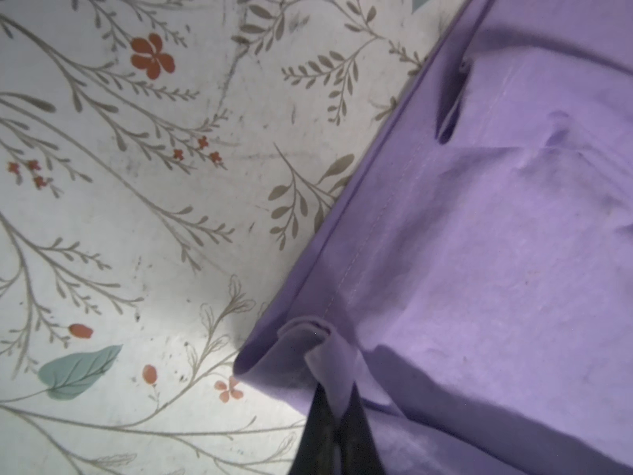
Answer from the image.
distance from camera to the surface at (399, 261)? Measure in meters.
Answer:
Around 0.112 meters.
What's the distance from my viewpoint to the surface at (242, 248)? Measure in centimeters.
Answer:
Around 11.3 centimeters.
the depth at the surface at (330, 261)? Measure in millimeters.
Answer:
Around 115 millimeters.
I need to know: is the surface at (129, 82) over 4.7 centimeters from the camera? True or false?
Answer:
True.
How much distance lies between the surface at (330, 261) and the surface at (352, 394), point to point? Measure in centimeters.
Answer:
Around 4.9 centimeters.
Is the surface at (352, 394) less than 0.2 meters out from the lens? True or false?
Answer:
True.
